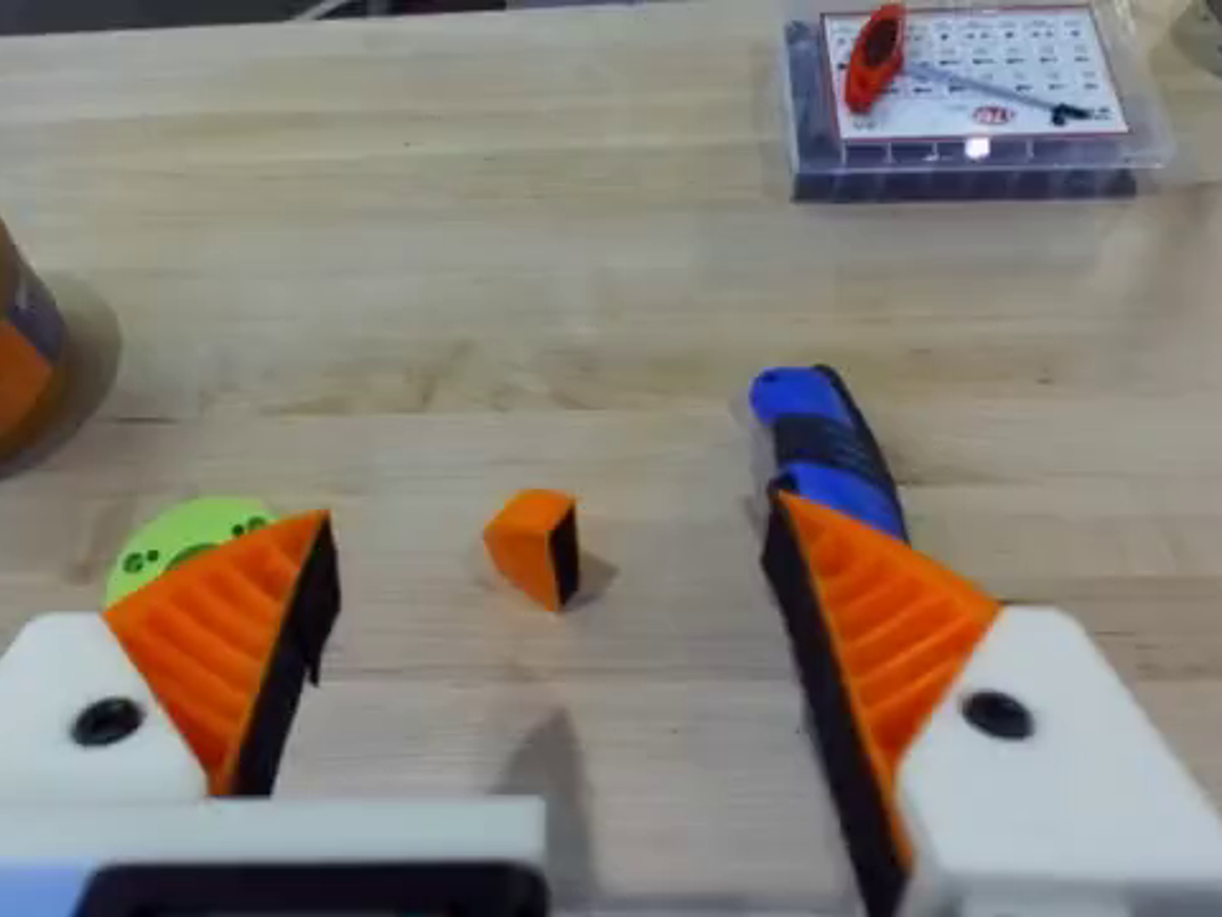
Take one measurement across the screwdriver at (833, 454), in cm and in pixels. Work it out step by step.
Real span ≈ 5.5 cm
Endpoints: (763, 490), (873, 435)
Apparent span = √((873 − 763)² + (490 − 435)²) = 123 px
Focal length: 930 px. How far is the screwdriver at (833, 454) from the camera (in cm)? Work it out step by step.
Depth = focal length × real span ÷ apparent span = 930 × 5.5 ÷ 123 = 41.6 cm
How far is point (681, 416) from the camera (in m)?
0.466
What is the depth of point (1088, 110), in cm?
49.0
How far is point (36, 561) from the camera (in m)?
0.454
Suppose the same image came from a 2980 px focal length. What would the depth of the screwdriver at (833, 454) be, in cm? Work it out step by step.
Depth = focal length × real span ÷ apparent span = 2980 × 5.5 ÷ 123 = 133.3 cm
